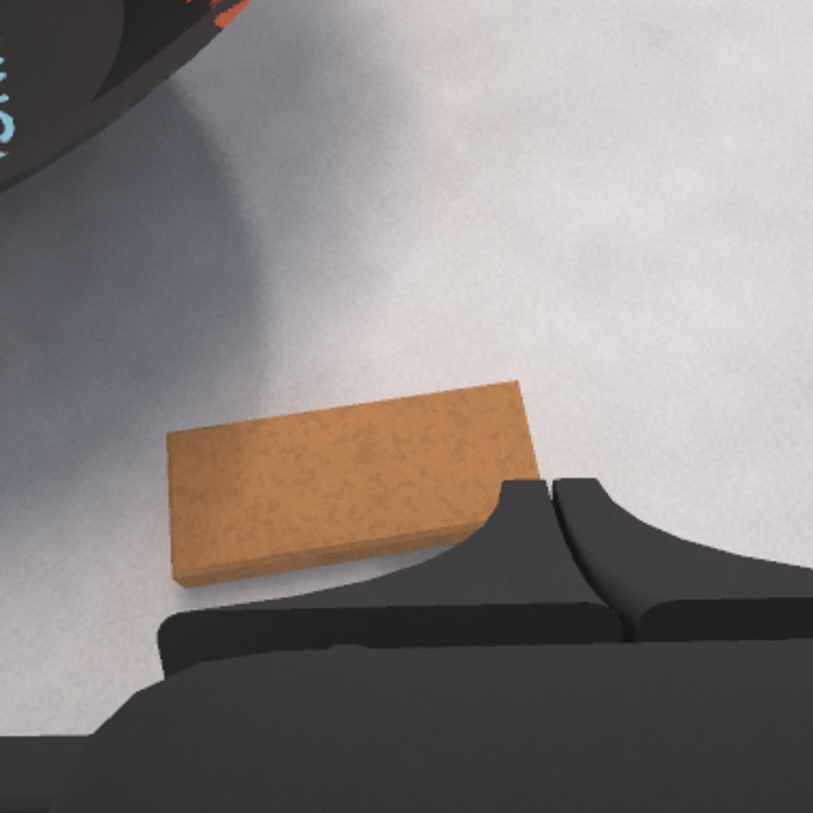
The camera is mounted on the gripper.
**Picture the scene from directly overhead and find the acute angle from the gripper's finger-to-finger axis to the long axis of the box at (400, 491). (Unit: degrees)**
9

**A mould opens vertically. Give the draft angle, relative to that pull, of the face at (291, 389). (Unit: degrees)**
90

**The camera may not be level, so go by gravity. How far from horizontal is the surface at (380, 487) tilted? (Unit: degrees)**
0

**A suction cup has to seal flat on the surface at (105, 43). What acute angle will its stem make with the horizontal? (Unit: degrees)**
89

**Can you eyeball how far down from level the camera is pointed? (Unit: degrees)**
66

